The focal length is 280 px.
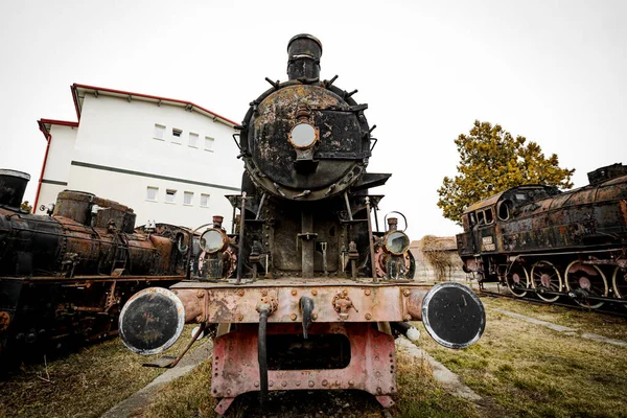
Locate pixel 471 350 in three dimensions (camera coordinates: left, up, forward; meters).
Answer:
(-2.29, -2.05, 4.07)

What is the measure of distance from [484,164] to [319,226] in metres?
15.7

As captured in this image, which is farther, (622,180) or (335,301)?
(622,180)

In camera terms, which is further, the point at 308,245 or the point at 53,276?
the point at 53,276

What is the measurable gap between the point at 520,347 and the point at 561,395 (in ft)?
5.61

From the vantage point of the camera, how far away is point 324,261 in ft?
9.54

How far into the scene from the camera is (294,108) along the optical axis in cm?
307

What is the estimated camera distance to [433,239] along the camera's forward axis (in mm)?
17234

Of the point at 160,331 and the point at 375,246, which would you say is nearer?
the point at 160,331

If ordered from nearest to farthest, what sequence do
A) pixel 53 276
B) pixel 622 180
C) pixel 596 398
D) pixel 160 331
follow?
pixel 160 331, pixel 596 398, pixel 53 276, pixel 622 180

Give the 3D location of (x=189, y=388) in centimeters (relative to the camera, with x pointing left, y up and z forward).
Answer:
(122, -176, 277)

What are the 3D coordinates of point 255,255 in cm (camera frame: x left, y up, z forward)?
(51, -41, 248)

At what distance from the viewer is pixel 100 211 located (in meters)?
5.63

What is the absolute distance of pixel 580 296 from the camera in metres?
6.55

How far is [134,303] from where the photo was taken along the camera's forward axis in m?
1.63

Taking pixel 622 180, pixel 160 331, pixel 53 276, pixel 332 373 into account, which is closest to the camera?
pixel 160 331

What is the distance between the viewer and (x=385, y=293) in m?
1.91

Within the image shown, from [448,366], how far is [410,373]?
2.37 ft

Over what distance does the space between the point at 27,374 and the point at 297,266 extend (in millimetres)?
3554

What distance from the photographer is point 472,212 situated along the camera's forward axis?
10.6 meters

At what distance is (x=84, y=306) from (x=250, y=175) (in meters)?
4.04

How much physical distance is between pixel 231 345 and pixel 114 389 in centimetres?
188

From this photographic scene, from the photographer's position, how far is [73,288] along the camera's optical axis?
4.50 m
